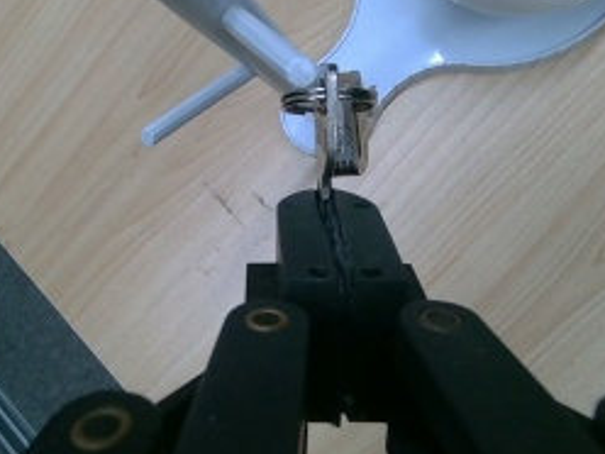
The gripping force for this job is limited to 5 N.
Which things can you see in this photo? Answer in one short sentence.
I can see a black gripper, a metal clip, pale rods and a pale rounded flat piece on a wood-grain surface.
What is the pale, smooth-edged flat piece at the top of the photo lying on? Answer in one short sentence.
It is lying on a wood-grain surface.
Please give distance of the peg at (272,50) from the surface at (428,313). Report lengths in centimeters.
8.3 cm
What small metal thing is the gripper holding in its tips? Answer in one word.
Clip
So how much further back is the surface at (391,201) than the peg at (272,50), then? Report lengths in centimeters.
20.3 cm
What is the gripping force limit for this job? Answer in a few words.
5 N
Need depth of the surface at (47,123) from the camera. Report lengths in centimeters.
38.6 cm
